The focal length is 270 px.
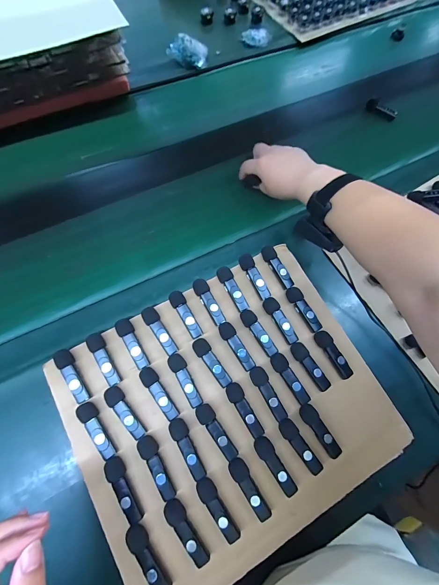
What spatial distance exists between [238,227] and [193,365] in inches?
9.67

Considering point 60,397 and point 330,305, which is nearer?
point 60,397

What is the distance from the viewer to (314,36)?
24.62 inches

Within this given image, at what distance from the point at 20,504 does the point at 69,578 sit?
0.096 meters

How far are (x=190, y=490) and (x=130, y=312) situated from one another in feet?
0.768

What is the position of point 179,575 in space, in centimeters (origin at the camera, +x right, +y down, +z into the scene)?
(-4.0, 28.1, 26.7)

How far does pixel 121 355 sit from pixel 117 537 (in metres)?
0.184

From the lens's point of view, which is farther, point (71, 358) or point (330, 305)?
point (330, 305)

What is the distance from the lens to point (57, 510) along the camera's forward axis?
311 millimetres

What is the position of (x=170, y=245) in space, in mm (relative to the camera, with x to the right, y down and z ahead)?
(-82, -77, 446)

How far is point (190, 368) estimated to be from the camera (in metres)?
0.327

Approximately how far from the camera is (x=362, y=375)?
336 millimetres

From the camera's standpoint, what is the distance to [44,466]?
0.330 meters

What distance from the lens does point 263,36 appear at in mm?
626

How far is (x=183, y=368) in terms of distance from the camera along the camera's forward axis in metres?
0.322

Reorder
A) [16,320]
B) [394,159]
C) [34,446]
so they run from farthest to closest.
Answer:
[394,159], [16,320], [34,446]

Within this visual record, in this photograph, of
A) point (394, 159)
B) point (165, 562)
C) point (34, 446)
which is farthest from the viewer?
point (394, 159)

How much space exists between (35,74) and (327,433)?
703mm

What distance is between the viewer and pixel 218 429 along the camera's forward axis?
0.992ft

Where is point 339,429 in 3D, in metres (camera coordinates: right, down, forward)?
(0.143, 0.164, 0.322)

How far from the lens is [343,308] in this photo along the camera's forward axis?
42.8 centimetres

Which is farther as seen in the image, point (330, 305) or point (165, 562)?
point (330, 305)

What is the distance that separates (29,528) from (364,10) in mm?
1096
